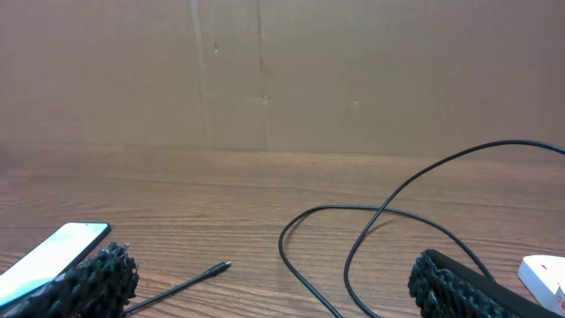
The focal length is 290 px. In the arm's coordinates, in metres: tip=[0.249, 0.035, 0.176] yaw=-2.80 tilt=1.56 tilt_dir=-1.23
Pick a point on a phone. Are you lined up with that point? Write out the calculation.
Phone: at (65, 247)
Going straight down, the gripper lands: below the picture
Gap right in the picture: about -0.295 m
Gap up in the picture: about 0.217 m
Picture right, in the arm's axes = (cos(yaw), sin(yaw)) = (cos(-2.80), sin(-2.80)) = (-0.942, -0.335)
Picture up, in the arm's axes = (-sin(yaw), cos(yaw)) = (0.335, -0.942)
Move = gap right * picture right + gap up * picture up = -0.295 * (-0.942, -0.335) + 0.217 * (0.335, -0.942) = (0.351, -0.106) m
New position = tip + move = (0.249, 0.035) + (0.351, -0.106) = (0.600, -0.071) m
Length of the move = sqrt(0.351^2 + (-0.106)^2) = 0.367 m
Lined up (within 0.02 m)? 0.367 >= 0.02, so no
